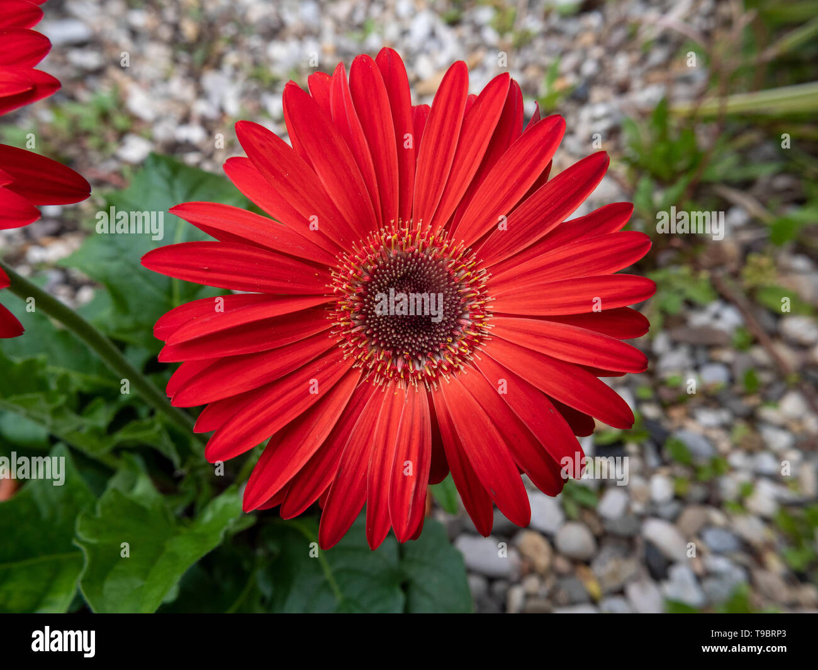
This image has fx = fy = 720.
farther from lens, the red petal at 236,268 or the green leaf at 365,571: the green leaf
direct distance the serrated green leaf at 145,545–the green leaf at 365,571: 5 cm
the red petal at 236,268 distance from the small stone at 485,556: 13 cm
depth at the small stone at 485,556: 22 cm
